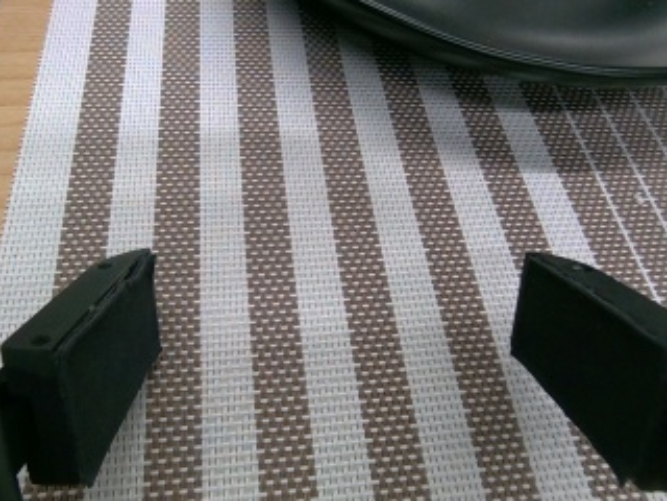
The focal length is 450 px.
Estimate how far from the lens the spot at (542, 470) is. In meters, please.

0.096 meters.

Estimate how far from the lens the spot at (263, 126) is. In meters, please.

0.129 meters.

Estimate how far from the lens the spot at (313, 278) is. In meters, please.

0.109 meters.

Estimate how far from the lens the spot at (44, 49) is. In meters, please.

0.132 meters.

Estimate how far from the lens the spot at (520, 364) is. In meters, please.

0.106 meters.

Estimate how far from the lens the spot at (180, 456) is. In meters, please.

0.088 meters.

